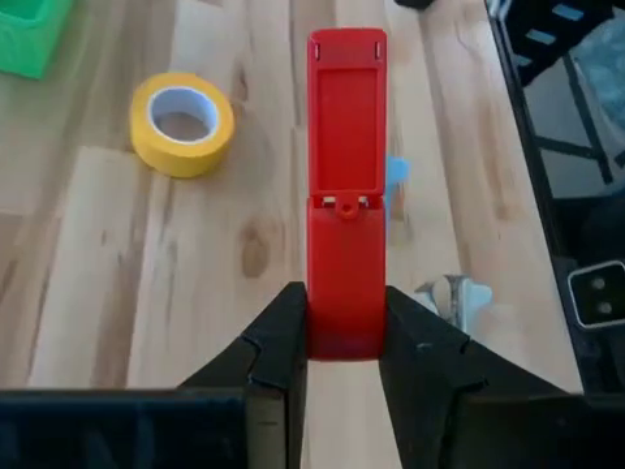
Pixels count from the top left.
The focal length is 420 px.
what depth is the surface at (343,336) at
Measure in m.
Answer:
around 0.093 m
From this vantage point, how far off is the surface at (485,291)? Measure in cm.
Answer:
around 27.6 cm
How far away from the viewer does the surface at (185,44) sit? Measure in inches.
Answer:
around 12.1 in
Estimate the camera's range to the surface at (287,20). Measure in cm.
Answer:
around 35.5 cm
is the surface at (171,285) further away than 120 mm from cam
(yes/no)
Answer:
yes
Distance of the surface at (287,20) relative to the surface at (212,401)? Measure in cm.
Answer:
around 37.5 cm
